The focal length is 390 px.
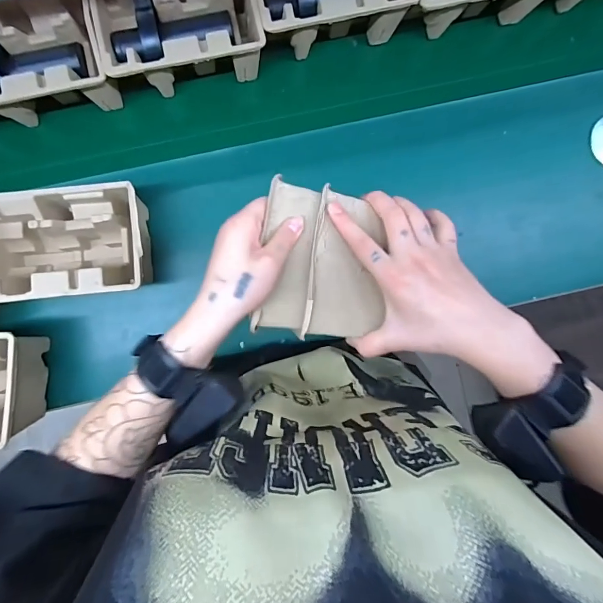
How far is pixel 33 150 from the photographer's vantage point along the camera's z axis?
1.991ft

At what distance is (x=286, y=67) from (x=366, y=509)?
2.135 ft

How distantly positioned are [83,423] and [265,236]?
0.702 ft

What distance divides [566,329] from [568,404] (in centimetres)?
69.4

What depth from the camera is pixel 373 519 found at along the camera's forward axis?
21.6 cm

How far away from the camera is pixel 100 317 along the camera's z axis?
0.59 m

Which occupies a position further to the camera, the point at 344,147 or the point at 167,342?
the point at 344,147

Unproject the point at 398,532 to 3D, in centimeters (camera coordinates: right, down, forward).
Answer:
(4.7, 11.4, 21.1)

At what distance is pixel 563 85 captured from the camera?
61.4 centimetres

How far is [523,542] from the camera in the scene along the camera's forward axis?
0.21m

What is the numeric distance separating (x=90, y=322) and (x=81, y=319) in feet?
0.05

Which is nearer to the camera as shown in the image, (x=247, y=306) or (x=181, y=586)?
(x=181, y=586)

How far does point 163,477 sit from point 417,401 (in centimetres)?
19.5

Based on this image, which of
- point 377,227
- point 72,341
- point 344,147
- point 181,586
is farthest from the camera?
point 344,147

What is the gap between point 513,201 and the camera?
65.5 cm

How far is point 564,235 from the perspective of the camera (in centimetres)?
68.4

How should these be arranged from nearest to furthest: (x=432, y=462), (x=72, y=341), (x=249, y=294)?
(x=432, y=462) → (x=249, y=294) → (x=72, y=341)

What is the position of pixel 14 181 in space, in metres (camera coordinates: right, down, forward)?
(-0.504, -0.211, 0.623)

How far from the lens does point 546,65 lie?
696 mm

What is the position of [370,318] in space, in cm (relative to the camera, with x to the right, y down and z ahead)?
(6.0, 1.3, 35.7)

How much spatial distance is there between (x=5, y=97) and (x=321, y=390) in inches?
21.95

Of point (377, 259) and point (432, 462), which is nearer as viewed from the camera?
point (432, 462)

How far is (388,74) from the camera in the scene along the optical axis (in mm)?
666
